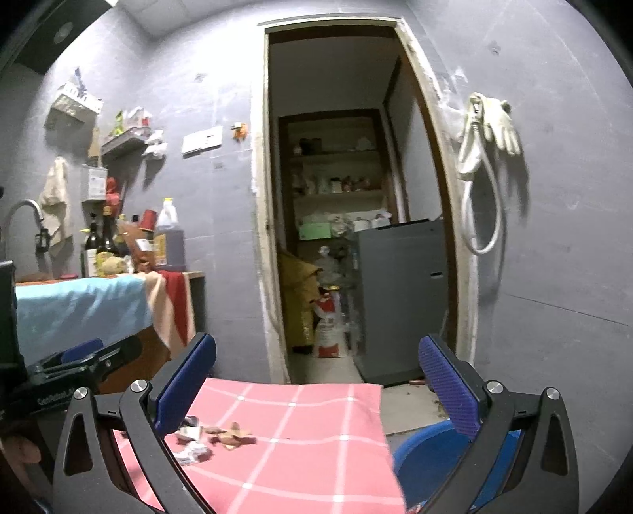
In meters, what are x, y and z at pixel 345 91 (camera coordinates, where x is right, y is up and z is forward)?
(0.273, 1.485, 1.702)

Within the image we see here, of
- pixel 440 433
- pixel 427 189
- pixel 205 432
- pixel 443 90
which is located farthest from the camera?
pixel 427 189

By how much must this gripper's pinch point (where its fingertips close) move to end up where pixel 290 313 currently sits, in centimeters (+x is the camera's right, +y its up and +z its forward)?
(-17.0, -32.9, 160.4)

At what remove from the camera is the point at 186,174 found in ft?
2.608

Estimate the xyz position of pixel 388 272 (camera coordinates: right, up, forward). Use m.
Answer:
(0.353, -0.044, 1.124)

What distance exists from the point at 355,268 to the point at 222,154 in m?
0.828

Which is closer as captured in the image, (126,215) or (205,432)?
(205,432)

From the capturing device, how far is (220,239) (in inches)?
31.35

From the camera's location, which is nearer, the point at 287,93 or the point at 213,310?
the point at 213,310

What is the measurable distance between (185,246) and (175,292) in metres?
0.265

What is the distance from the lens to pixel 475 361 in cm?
74.9

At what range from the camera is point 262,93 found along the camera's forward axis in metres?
0.777

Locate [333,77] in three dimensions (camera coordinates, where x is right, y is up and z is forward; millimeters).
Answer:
(152, 1461, 1496)

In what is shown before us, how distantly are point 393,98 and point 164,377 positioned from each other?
215.0 centimetres

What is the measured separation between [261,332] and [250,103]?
86.5cm

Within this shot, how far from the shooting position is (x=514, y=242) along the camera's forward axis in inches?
23.52

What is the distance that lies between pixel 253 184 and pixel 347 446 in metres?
0.785

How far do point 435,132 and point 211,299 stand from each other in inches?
42.22

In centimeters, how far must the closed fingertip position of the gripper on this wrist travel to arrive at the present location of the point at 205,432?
33.9

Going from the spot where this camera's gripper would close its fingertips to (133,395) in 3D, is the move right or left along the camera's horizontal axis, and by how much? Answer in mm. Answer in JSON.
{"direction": "left", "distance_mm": 63}

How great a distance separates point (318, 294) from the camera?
1.740m

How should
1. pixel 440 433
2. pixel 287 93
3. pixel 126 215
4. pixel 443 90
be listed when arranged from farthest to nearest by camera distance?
pixel 287 93, pixel 126 215, pixel 443 90, pixel 440 433

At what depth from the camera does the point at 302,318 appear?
68.18 inches

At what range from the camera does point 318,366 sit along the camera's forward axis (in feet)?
5.091

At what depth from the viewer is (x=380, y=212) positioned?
200.8 cm

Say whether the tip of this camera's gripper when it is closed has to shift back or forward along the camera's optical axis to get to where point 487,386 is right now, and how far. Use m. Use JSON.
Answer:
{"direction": "back", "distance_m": 0.067}

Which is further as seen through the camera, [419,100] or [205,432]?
[419,100]
